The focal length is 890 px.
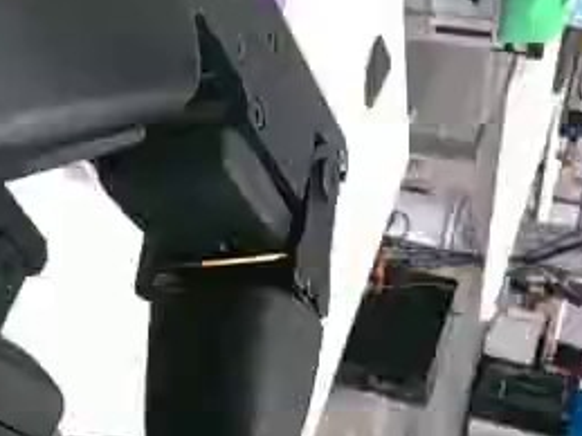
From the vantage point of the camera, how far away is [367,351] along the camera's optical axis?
2.745m

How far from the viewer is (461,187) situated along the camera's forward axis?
151.9 centimetres

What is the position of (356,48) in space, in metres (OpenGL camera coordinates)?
(0.045, 0.120, -0.666)

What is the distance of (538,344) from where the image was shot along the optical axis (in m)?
5.300

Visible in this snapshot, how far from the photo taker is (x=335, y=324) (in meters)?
0.756

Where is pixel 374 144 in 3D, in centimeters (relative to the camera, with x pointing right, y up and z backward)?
(6.8, 6.0, -77.1)

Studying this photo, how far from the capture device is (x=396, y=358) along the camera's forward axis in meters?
2.712

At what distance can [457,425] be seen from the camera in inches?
211.54

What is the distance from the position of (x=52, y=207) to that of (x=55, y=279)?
0.028 meters

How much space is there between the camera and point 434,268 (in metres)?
2.789

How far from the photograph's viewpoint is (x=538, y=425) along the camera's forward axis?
5190 millimetres

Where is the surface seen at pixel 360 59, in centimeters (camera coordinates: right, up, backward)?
(5.0, 11.5, -68.4)

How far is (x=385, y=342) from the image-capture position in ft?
8.981
